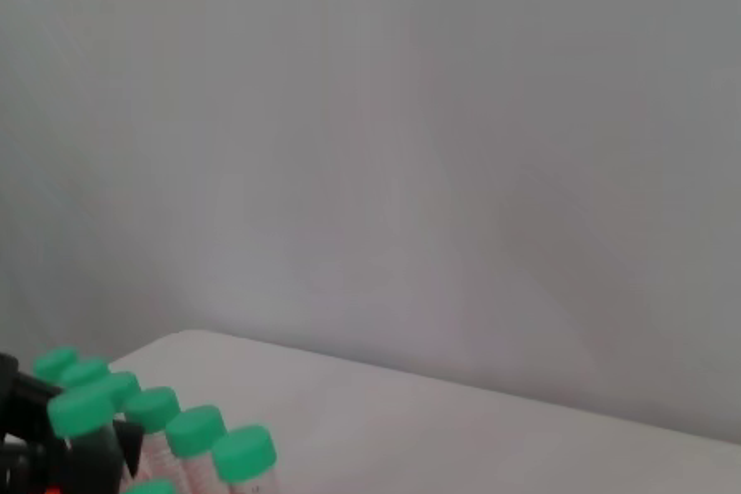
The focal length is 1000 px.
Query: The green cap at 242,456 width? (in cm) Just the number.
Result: 2.0
